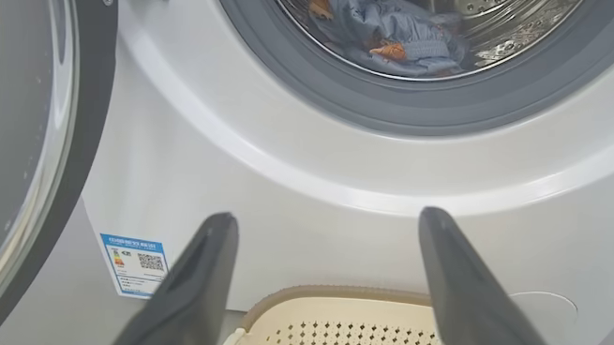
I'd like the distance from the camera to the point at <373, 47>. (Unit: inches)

roughly 16.4 inches

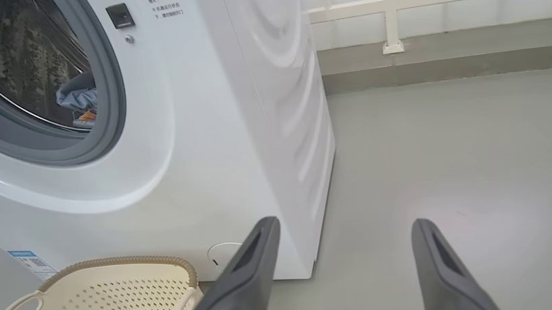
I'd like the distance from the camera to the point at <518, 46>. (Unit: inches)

roughly 34.8 inches

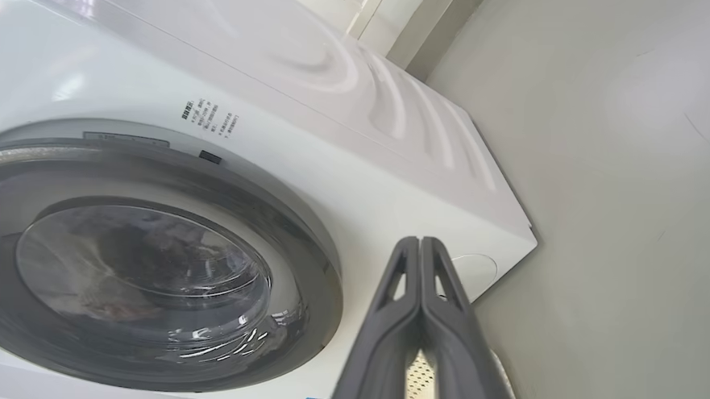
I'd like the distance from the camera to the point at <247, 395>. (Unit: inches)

roughly 28.7 inches

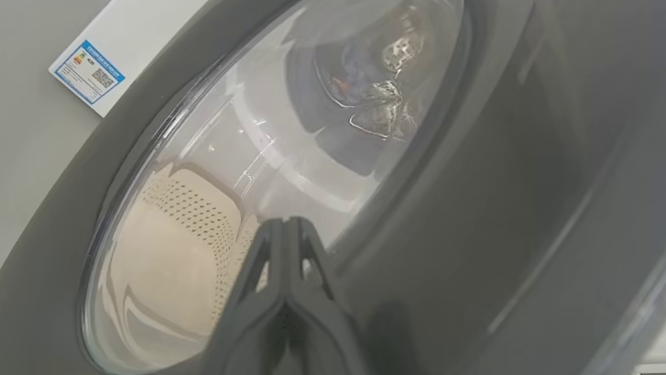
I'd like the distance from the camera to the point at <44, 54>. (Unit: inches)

roughly 23.8 inches

